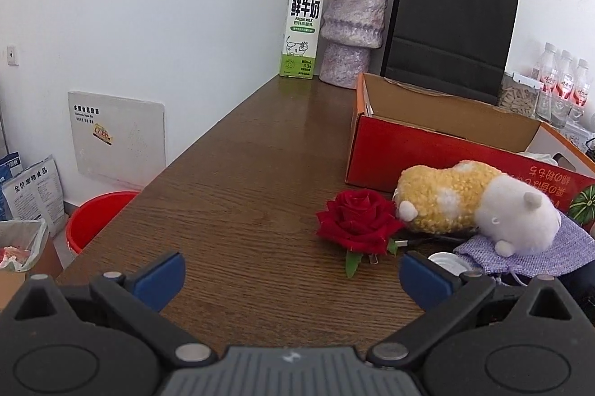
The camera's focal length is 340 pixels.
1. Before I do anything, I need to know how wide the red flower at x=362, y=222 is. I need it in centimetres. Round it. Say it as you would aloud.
Five centimetres.
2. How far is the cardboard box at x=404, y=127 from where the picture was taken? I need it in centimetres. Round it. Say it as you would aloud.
Twenty-nine centimetres.
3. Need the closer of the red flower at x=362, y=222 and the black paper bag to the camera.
The red flower.
